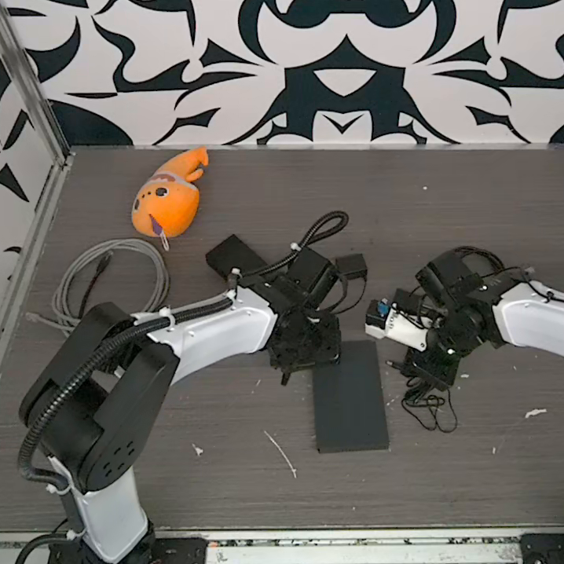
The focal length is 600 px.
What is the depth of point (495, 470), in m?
0.84
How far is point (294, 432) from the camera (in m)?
0.87
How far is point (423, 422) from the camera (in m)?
0.87
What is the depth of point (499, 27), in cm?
108.3
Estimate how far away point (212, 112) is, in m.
1.23
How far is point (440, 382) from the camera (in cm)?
81.2
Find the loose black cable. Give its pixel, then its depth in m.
(106, 256), 1.052 m
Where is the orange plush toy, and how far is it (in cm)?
(166, 208), 103.5 cm
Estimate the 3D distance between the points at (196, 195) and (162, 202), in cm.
6.4
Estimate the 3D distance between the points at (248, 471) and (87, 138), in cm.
78.8
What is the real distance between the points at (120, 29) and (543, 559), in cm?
105.6
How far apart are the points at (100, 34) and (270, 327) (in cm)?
70.5
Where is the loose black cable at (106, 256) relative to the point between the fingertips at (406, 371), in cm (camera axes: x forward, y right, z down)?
13.5, -51.0, -16.6
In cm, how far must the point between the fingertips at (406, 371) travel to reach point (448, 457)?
13.4
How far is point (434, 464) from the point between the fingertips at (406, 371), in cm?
13.7
